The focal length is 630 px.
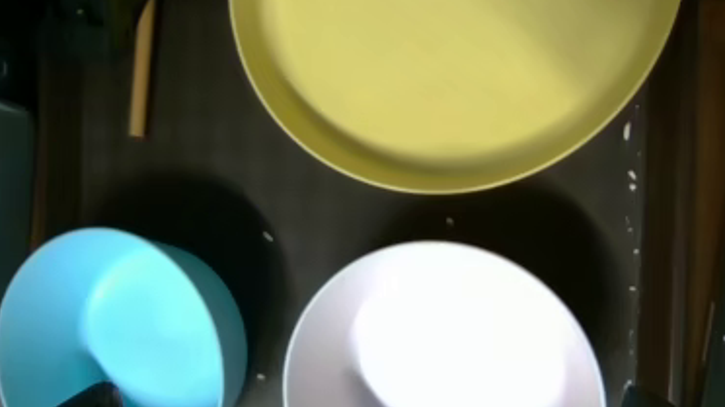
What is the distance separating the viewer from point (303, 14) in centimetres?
28.8

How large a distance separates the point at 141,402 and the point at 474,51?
0.235 meters

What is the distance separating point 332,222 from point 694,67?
16.2 cm

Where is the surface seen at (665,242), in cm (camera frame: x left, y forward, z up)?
(-12.0, 25.0, -1.5)

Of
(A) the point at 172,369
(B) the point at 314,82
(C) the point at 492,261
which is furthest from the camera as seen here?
(A) the point at 172,369

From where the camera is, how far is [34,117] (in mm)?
332

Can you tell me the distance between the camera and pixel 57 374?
1.012ft

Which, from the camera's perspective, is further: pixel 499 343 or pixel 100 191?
pixel 100 191

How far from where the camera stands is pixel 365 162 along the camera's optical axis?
0.278 metres

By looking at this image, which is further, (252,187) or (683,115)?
(252,187)

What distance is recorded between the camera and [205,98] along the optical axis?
307mm

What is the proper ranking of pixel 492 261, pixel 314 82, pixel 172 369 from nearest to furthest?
pixel 492 261
pixel 314 82
pixel 172 369

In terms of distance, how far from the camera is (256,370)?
0.992ft

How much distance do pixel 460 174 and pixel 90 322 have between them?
203 millimetres

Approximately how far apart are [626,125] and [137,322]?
0.806 feet

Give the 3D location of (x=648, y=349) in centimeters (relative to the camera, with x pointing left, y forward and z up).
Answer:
(-11.5, 25.3, -5.9)

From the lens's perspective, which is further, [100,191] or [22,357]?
[100,191]

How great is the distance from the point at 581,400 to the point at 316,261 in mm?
127

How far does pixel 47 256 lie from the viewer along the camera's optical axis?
0.924 ft

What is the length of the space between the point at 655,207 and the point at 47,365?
0.939ft

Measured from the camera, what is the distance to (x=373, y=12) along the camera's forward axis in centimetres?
28.0

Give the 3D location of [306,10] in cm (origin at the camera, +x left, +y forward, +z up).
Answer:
(2.5, 28.7, 8.7)

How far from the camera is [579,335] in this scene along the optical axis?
22.0 cm
